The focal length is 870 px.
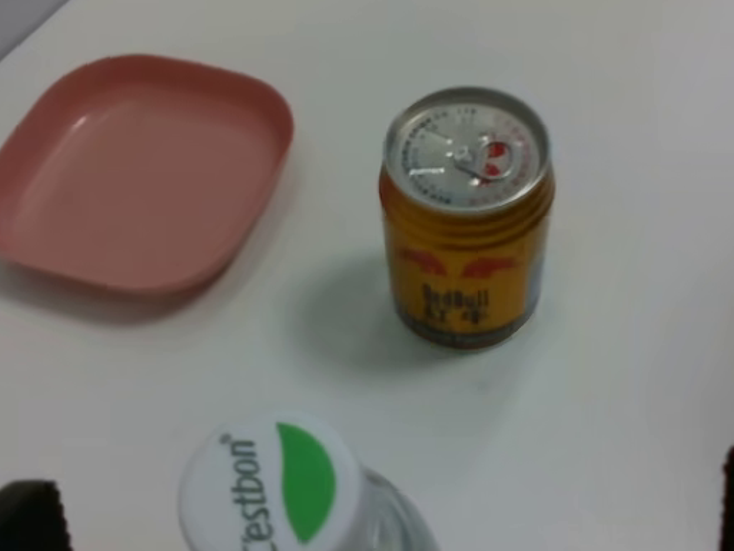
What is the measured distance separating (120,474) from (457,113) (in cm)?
17.9

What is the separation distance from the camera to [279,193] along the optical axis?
400mm

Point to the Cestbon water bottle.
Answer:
(291, 515)

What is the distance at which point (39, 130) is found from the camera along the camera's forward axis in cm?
43.7

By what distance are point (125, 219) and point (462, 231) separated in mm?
192

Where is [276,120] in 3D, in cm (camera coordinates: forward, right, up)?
(42.8, -4.4, 7.6)

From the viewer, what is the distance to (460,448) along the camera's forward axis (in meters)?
0.321

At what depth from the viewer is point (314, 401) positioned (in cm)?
33.6

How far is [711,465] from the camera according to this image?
314mm

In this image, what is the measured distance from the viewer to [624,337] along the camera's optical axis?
1.115 ft

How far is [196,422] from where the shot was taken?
33.3 centimetres

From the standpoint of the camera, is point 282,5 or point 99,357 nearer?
point 99,357

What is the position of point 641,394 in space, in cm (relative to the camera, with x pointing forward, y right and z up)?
(32.6, 10.4, -4.5)

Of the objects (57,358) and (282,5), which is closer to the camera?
(57,358)

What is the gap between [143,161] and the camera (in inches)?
16.80

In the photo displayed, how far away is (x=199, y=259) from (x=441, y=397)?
0.124 meters

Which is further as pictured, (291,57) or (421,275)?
(291,57)

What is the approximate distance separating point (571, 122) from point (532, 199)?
0.165 m

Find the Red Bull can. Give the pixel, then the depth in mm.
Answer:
(470, 221), 269 mm
